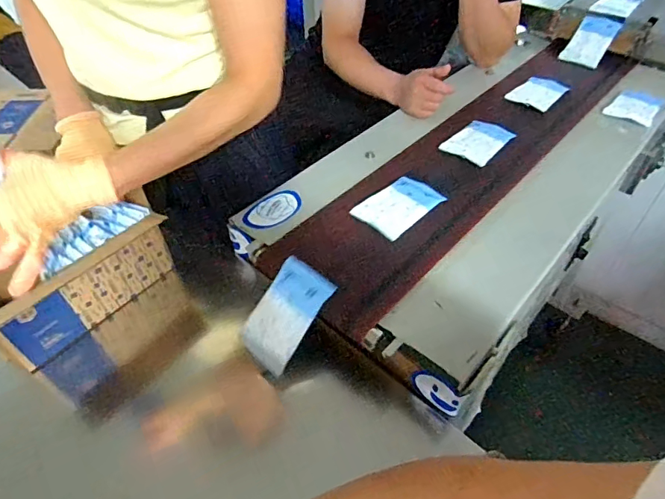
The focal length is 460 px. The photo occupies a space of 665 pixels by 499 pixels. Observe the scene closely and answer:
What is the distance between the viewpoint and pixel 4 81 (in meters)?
1.56

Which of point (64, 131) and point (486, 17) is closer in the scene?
point (64, 131)

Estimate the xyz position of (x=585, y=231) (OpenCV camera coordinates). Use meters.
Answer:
(0.456, -0.033, 0.809)

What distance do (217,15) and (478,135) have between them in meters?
0.51

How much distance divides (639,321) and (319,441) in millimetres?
1204

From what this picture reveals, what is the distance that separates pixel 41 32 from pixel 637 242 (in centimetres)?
158.5

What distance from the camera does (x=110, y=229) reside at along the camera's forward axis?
65.4 centimetres

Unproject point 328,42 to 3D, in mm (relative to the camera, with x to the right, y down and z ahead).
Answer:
(-8, -466, 1036)

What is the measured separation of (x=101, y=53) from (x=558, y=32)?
1.05 metres

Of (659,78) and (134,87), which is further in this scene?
(659,78)

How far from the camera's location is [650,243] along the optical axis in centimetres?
138.3

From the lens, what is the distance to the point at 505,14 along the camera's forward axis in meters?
0.92

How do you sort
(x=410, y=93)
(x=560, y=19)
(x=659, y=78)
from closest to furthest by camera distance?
1. (x=410, y=93)
2. (x=659, y=78)
3. (x=560, y=19)

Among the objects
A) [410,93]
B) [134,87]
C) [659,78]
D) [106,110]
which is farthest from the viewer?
[659,78]

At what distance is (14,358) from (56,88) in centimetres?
37.8

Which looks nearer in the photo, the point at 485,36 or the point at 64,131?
the point at 64,131

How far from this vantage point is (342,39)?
1006mm

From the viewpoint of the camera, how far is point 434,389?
1.846ft

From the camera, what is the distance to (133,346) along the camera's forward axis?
2.463ft

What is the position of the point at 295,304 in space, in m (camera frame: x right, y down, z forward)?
(-0.047, 0.072, 0.597)

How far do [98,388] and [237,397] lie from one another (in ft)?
1.47

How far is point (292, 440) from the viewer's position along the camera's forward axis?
1.13m

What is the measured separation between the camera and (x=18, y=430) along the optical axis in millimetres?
951
